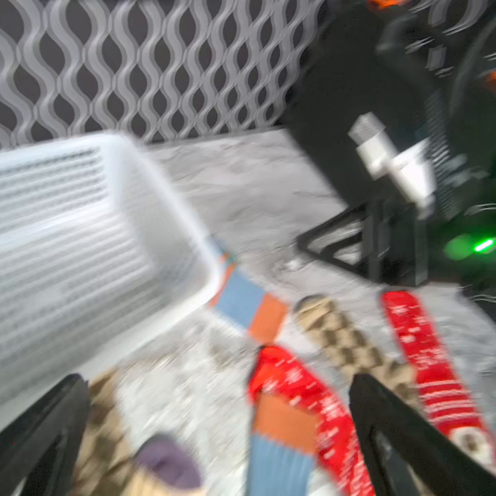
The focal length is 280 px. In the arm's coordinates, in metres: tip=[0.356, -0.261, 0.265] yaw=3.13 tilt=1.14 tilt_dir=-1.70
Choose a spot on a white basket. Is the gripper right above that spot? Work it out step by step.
White basket: at (12, 265)
Spot straight below the gripper: (163, 442)
Offset right in the picture ≈ -0.210 m
Offset up in the picture ≈ 0.171 m
Picture right, in the arm's axes = (cos(yaw), sin(yaw)) = (cos(3.13), sin(3.13)) = (-1.000, 0.012)
Picture up, in the arm's axes = (-sin(yaw), cos(yaw)) = (-0.012, -1.000)
Move = offset right × picture right + offset up × picture up = -0.210 × (-1.000, 0.012) + 0.171 × (-0.012, -1.000) = (0.208, -0.174) m
Target = tip + move = (0.356, -0.261) + (0.208, -0.174) = (0.564, -0.435) m
Distance to move = √(0.208² + (-0.174)²) = 0.271 m
Lined up (within 0.02 m)? 0.271 ≥ 0.02, so no
